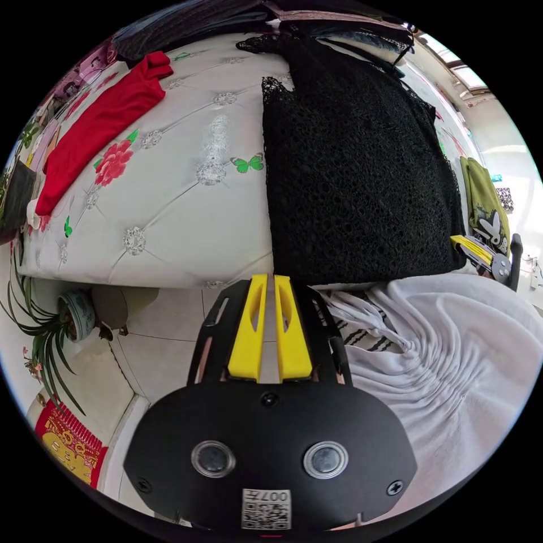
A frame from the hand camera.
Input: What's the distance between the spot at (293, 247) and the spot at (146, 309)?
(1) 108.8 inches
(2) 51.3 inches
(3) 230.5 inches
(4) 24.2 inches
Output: (2)
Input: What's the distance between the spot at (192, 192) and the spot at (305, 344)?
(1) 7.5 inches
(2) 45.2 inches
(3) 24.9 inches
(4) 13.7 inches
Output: (1)
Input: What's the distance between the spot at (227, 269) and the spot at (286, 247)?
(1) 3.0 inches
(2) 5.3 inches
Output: (1)
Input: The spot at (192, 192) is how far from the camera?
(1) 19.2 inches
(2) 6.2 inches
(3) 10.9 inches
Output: (2)
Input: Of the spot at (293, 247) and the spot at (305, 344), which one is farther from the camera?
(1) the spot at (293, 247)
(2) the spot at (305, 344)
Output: (1)
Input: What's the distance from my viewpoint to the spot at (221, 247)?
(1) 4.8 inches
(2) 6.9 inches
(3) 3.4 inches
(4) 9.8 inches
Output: (2)
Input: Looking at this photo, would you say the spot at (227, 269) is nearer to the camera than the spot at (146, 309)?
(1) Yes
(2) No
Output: (1)
